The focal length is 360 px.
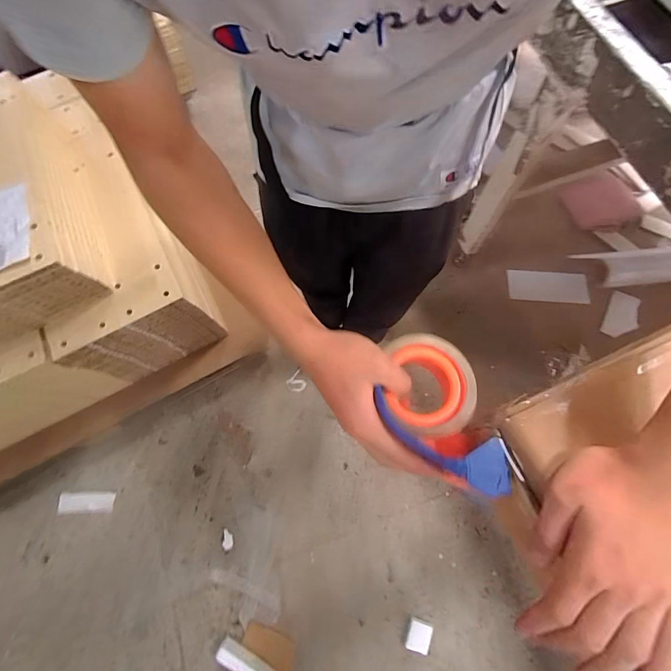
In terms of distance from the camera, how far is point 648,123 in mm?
601

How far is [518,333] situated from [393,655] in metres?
1.119

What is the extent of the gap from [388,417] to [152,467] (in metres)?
1.188

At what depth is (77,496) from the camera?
1163 mm

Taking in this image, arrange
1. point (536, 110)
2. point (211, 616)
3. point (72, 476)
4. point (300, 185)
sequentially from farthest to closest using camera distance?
point (72, 476), point (211, 616), point (536, 110), point (300, 185)

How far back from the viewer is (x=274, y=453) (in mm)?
1206

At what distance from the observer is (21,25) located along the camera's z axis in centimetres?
20.5

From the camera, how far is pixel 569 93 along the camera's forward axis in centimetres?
72.6

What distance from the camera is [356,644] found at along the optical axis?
1.024 m

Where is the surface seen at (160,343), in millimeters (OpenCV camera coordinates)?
(-499, 22, 1014)

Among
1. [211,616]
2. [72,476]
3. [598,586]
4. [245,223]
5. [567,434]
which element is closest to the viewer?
[598,586]

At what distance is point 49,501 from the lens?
1173 millimetres

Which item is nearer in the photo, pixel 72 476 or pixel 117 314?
pixel 117 314

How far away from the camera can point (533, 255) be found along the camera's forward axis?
1.445 meters

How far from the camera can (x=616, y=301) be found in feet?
4.449

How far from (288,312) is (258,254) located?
6.2cm

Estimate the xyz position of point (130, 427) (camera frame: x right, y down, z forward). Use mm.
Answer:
(-709, 319, 1236)

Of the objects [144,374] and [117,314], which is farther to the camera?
[144,374]

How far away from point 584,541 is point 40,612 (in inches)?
61.08

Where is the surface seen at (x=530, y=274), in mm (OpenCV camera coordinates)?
(781, -246, 1424)

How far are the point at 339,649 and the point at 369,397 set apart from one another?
111.3 cm

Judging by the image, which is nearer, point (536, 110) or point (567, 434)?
point (567, 434)

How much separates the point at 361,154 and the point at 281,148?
0.115 m
